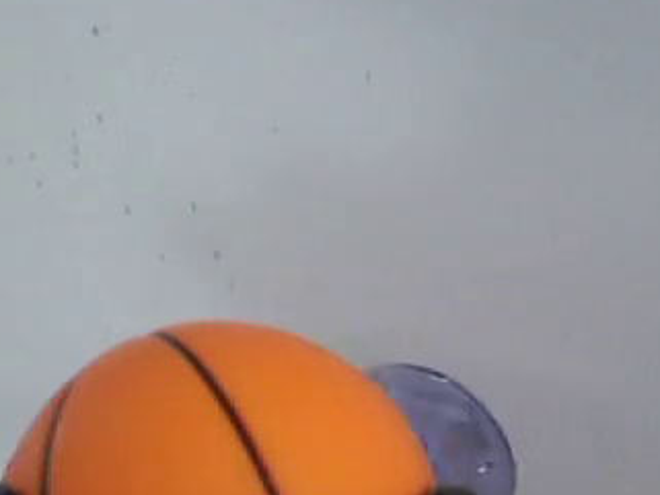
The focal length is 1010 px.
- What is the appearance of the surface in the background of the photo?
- The background is a plain, pale grey surface with some small dark specks.
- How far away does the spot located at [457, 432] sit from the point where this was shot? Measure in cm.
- That's 20.1 cm.
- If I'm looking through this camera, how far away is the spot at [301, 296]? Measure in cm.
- The depth is 22.0 cm.
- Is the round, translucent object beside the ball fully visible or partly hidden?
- Partly hidden by the ball
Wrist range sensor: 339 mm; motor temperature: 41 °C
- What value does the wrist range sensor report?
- The wrist range sensor reports 339 mm.
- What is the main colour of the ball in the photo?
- The ball is mainly orange.
